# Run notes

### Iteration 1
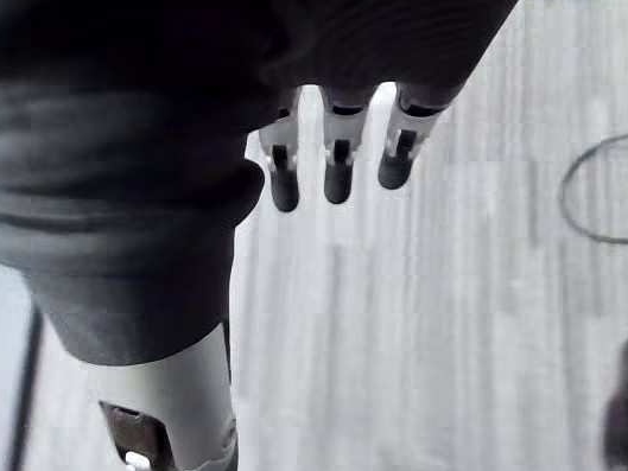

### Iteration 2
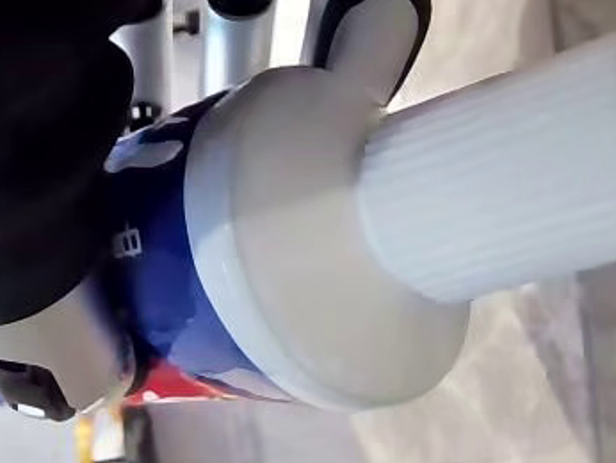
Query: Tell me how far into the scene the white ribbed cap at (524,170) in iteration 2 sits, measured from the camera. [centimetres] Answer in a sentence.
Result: The estimated depth of the white ribbed cap at (524,170) in iteration 2 from the camera is 6.8cm.
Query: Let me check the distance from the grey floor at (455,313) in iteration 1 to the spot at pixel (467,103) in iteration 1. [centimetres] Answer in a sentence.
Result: Taking depth into account, the grey floor at (455,313) in iteration 1 and the spot at pixel (467,103) in iteration 1 are 34.4cm apart.
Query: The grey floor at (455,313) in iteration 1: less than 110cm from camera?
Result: yes
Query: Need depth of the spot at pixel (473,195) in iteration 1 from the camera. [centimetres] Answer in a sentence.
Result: The estimated depth of the spot at pixel (473,195) in iteration 1 from the camera is 55.3cm.
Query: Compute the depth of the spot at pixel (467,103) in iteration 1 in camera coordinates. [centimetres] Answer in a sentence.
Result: The z-distance from the camera to the spot at pixel (467,103) in iteration 1 is 58.5cm.
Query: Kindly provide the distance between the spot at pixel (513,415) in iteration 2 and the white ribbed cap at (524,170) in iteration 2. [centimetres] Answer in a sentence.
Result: Between the spot at pixel (513,415) in iteration 2 and the white ribbed cap at (524,170) in iteration 2, the distance is 10.7cm.
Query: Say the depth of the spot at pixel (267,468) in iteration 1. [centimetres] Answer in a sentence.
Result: In camera coordinates, the spot at pixel (267,468) in iteration 1 has a depth of 65.3cm.
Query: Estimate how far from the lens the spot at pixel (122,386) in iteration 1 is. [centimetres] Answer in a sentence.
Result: The spot at pixel (122,386) in iteration 1 lies at roughly 6.9cm from the camera.
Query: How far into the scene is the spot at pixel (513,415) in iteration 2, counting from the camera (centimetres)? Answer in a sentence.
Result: In camera coordinates, the spot at pixel (513,415) in iteration 2 has a depth of 15.6cm.
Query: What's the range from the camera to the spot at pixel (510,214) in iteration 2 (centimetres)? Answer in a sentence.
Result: As far as I can tell, the spot at pixel (510,214) in iteration 2 is 6.9cm from the camera.
